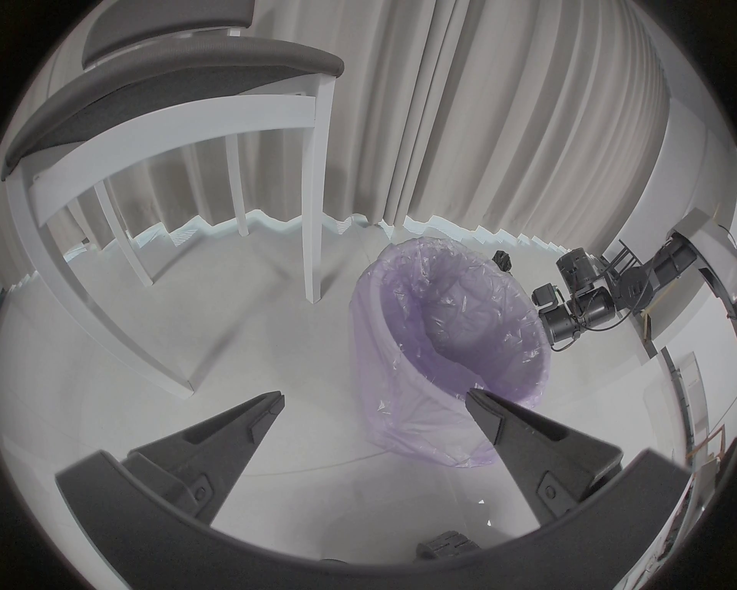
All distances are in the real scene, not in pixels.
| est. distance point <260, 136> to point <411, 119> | 0.455 m |
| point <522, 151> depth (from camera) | 0.592 m |
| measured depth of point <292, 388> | 0.325 m |
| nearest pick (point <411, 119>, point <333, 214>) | Point <411, 119> |
